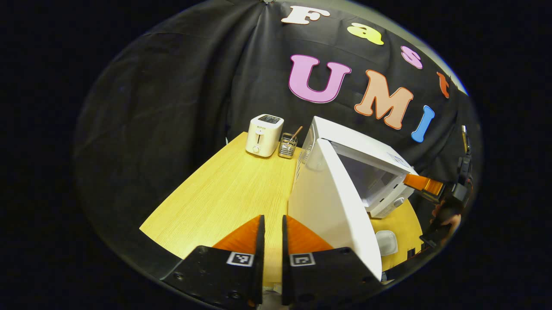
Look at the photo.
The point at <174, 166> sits 44 cm from the camera.
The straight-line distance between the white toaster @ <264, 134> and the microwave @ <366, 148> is 37 cm.
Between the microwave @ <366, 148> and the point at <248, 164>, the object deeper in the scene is the point at <248, 164>.
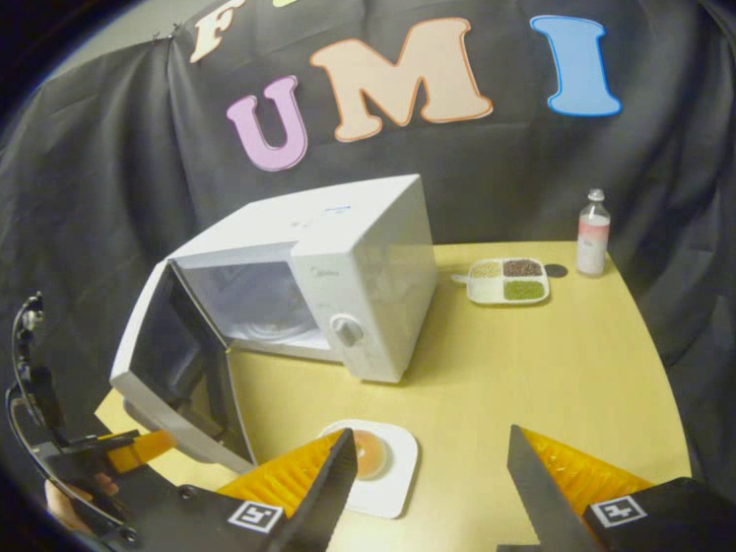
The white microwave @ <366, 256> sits 35 cm from the camera.
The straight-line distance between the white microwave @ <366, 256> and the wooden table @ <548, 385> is 30 cm.
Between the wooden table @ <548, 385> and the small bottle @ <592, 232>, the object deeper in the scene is the small bottle.
